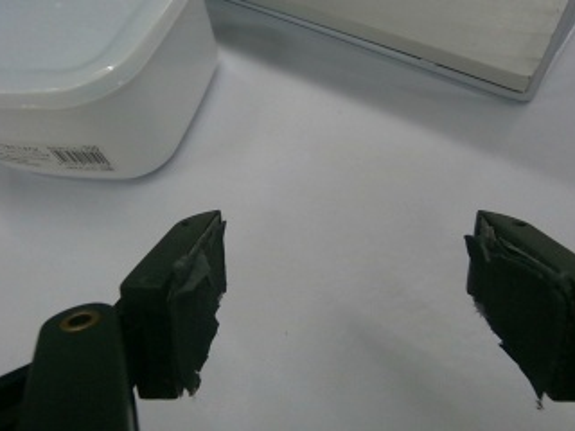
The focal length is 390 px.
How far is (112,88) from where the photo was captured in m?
0.156

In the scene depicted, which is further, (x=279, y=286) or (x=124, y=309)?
(x=279, y=286)

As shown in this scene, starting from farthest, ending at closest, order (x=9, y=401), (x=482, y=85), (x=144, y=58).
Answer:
(x=482, y=85) > (x=144, y=58) > (x=9, y=401)

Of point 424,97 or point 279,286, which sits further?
point 424,97

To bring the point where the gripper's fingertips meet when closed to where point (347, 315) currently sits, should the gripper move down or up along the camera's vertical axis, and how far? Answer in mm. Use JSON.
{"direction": "down", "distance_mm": 33}

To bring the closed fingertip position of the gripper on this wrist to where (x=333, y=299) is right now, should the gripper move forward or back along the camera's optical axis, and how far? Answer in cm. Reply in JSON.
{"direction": "forward", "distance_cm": 4.8}

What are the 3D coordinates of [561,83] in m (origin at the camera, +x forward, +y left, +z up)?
(0.205, -0.152, 0.073)

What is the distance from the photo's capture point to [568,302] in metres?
0.063

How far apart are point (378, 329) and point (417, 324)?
0.016m

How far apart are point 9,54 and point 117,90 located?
5.3 centimetres

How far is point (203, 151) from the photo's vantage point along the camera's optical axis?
21.4 cm

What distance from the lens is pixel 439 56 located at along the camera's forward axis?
8.35 inches

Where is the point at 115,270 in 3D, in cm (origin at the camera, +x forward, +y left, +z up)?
(18.2, 7.7, -2.5)

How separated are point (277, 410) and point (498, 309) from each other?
90 millimetres

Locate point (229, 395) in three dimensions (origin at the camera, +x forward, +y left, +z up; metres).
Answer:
(0.146, 0.021, -0.067)

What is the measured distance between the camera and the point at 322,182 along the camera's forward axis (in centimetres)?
19.2

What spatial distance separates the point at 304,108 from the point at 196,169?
2.72 inches

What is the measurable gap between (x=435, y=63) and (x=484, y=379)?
0.168 metres

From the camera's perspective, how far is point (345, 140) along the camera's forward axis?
0.671 feet

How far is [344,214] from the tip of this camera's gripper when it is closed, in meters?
0.070

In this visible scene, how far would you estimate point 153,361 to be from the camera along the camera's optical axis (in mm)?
71

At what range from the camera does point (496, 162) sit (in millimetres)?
183

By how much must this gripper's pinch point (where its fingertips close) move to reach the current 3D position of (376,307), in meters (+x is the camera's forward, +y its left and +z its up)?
(0.043, -0.019, -0.031)

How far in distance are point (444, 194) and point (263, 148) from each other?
0.095 m

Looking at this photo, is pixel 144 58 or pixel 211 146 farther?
pixel 211 146

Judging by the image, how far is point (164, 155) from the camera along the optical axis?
0.674 feet

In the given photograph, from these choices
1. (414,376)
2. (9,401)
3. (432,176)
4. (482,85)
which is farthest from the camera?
(482,85)
